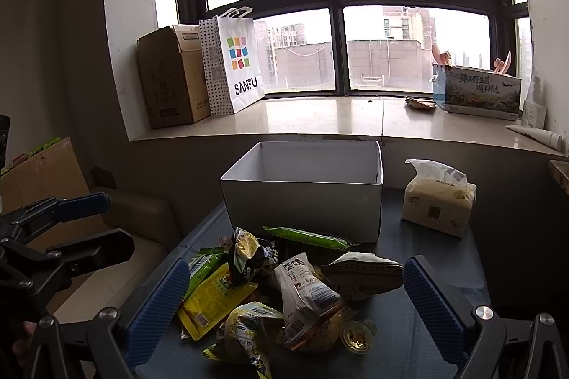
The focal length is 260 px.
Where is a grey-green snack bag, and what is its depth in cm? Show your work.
Pixel: (327, 241)
Edges: (264, 229), (351, 246)
Size in the image = √((351 − 264)² + (246 − 229)²) = 89 px
True size ≈ 13.8 cm
Distance from the camera = focal length × true size / size in the image = 260 × 13.8 / 89 = 40.3 cm
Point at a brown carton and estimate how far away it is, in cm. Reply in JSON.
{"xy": [169, 52], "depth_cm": 77.0}
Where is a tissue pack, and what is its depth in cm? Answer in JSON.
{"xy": [439, 198], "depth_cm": 41.0}
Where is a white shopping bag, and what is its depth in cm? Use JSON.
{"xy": [232, 68], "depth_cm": 92.1}
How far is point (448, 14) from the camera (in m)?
0.751
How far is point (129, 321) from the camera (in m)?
0.061
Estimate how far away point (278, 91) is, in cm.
119.2
